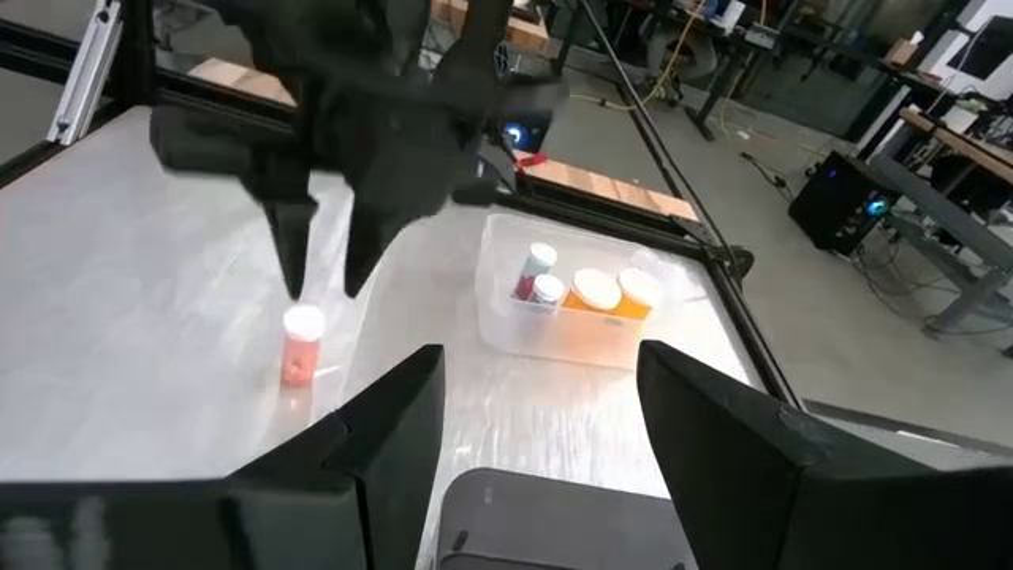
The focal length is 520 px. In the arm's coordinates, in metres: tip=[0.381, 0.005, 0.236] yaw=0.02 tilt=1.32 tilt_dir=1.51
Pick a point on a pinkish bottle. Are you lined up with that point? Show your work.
Pinkish bottle: at (301, 347)
Going straight down, the gripper lands: below the image
Error right in the image ~ -0.090 m
Error up in the image ~ 0.170 m
Image right, in the arm's axes = (cos(yaw), sin(yaw)) = (cos(0.02), sin(0.02)) = (1.000, 0.020)
Image up, in the arm's axes = (-sin(yaw), cos(yaw)) = (-0.020, 1.000)
Move = error right * image right + error up * image up = -0.090 * (1.000, 0.020) + 0.170 * (-0.020, 1.000) = (-0.093, 0.168) m
Target = tip + move = (0.381, 0.005) + (-0.093, 0.168) = (0.288, 0.173) m
Length of the move = sqrt((-0.093)**2 + 0.168**2) = 0.192 m
Lined up (within 0.02 m)? 0.192 >= 0.02, so no
